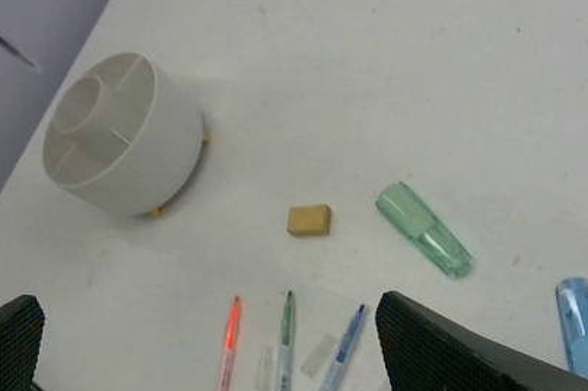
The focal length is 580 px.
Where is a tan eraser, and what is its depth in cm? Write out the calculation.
Position in the image: (308, 221)
Opposite edges: (288, 220), (330, 220)
Size in pixels = 330 - 288 = 42 px
True size ≈ 3.5 cm
Distance from the camera = focal length × true size / size in pixels = 580 × 3.5 / 42 = 48.3 cm
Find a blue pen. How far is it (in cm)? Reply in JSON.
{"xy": [337, 368], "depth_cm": 40.1}
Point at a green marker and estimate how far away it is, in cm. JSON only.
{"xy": [285, 353], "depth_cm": 42.9}
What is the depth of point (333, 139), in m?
0.491
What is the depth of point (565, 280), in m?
0.338
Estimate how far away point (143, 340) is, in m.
0.525
